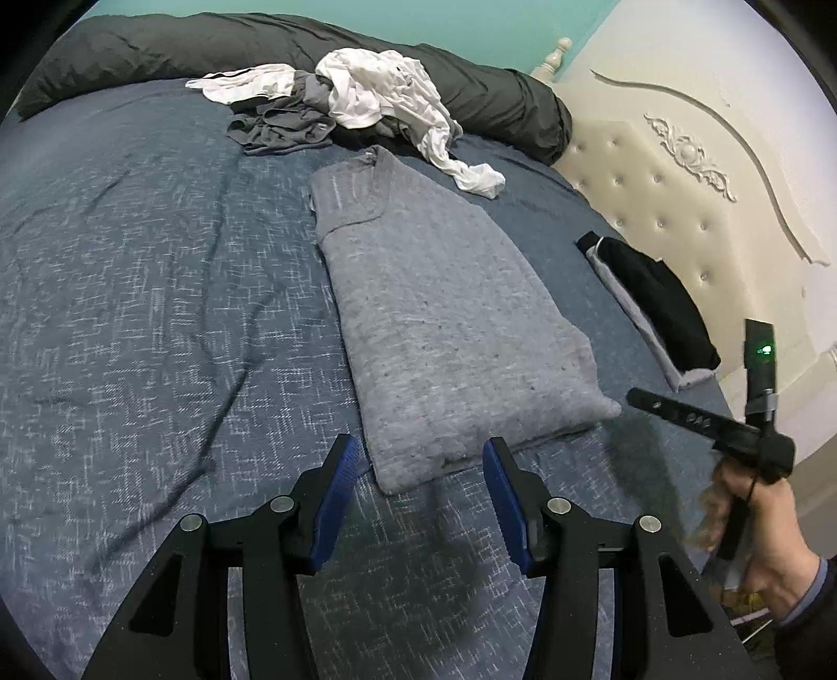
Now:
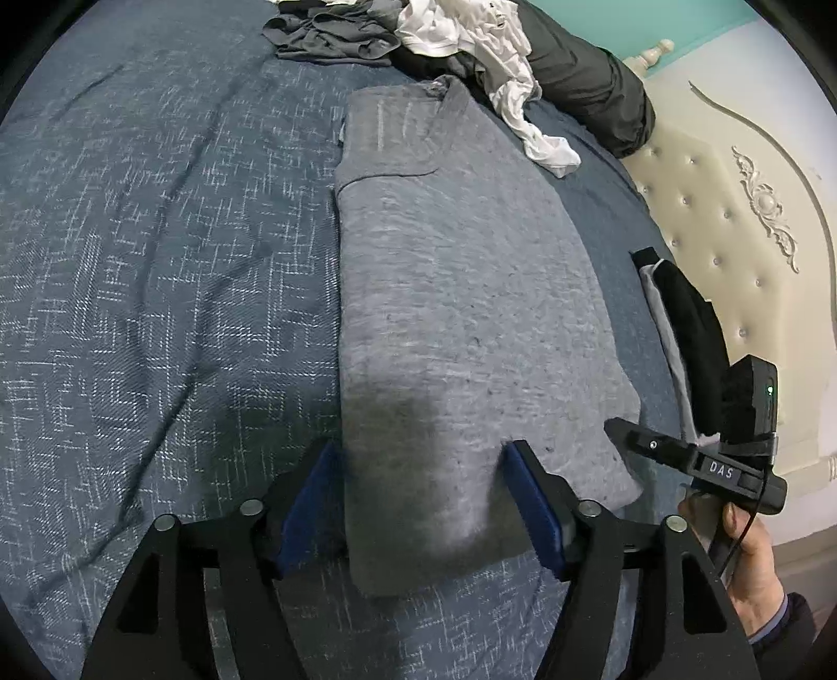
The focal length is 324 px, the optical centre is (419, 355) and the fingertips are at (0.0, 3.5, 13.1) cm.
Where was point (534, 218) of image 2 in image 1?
[463, 231]
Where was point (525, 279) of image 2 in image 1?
[462, 271]
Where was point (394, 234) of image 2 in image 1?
[361, 256]
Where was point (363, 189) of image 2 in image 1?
[336, 236]
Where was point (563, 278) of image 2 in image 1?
[494, 265]
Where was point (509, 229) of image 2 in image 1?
[444, 242]
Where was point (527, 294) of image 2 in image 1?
[464, 280]
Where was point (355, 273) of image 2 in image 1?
[342, 284]
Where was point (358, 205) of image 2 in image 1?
[335, 246]
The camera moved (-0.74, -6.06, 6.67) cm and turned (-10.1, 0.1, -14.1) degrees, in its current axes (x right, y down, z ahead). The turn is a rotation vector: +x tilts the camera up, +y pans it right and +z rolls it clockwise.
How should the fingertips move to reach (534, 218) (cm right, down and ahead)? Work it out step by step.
In image 1: (463, 231)
Lens distortion: too large to triangulate
Depth ≈ 21.5 cm
Right of the camera ≈ 8.6 cm
Down from the camera ≈ -10.2 cm
Offset = (right, down, depth) − fingertips = (8.6, -10.2, 21.5) − (0.0, 3.5, 13.1) = (8.6, -13.7, 8.4) cm
Is that point where the fingertips would close? no
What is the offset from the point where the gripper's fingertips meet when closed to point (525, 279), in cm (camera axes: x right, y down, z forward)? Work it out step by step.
In image 1: (462, 271)
Lens distortion: small
With the camera's turn undone = (462, 271) rotated by (10.1, -0.1, 14.1) degrees = (492, 221)
Disparity in y = 221 − 279 = -58 px
Pixels from centre = 221 − 355 = -134 px
Depth = (focal length × move down − pixels from centre × move ahead) ÷ disparity = (324 × (-6.06) − (-134) × 6.67) ÷ (-58) = (-1963.44 − (-893.78)) ÷ (-58) = -1069.66 ÷ (-58) = 18.4 cm
Right of the camera ≈ 6.4 cm
Down from the camera ≈ -4.6 cm
Offset = (right, down, depth) − fingertips = (6.4, -4.6, 18.4) − (0.0, 3.5, 13.1) = (6.4, -8.1, 5.3) cm
Is that point where the fingertips would close? no
